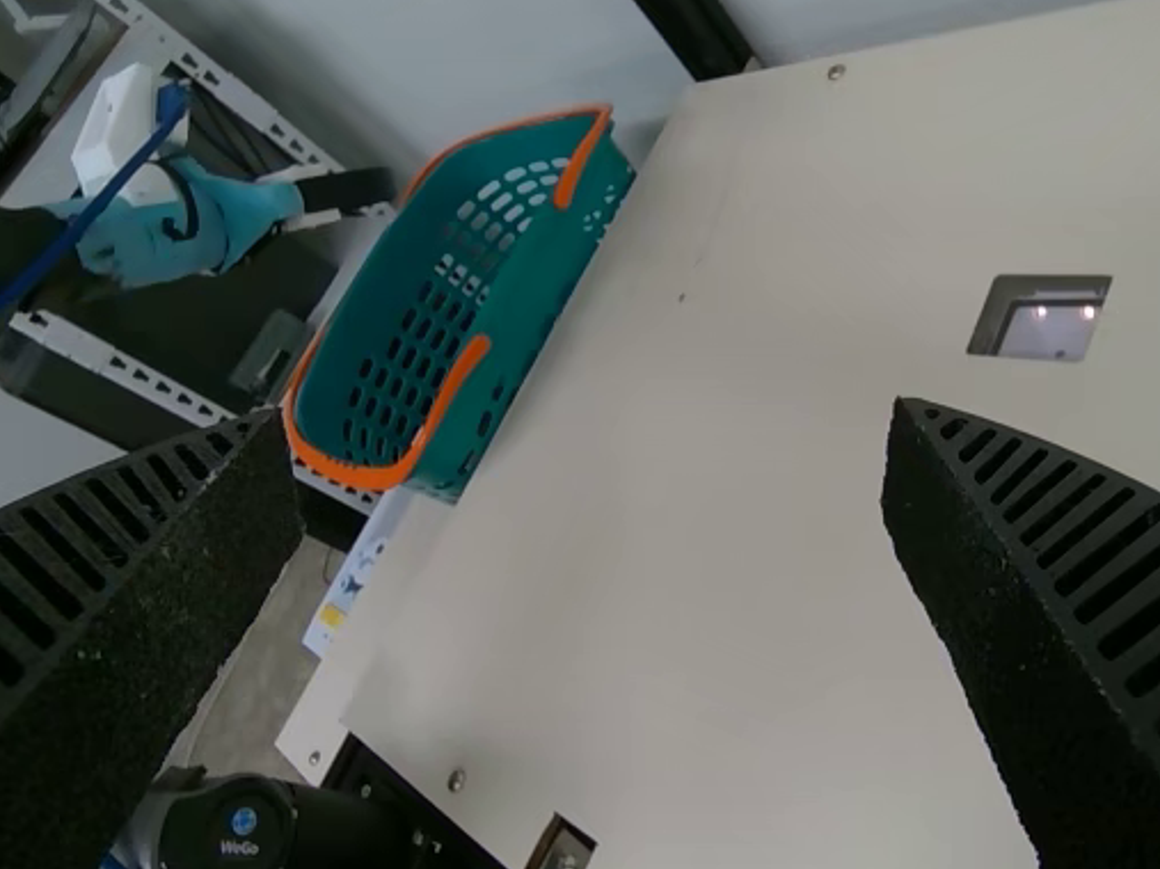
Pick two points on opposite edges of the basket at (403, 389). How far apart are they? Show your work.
Physical span ≈ 39.0 cm
Edges: (348, 486), (555, 114)
Span in pixels = √((555 - 348)² + (486 - 114)²) = 426 px
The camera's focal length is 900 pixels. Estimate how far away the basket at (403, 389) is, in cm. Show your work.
Depth = focal length · physical span / span in pixels = 900 · 39.0 / 426 = 82.4 cm
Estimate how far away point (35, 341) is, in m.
1.14
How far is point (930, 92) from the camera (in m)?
0.59
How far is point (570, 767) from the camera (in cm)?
50.9
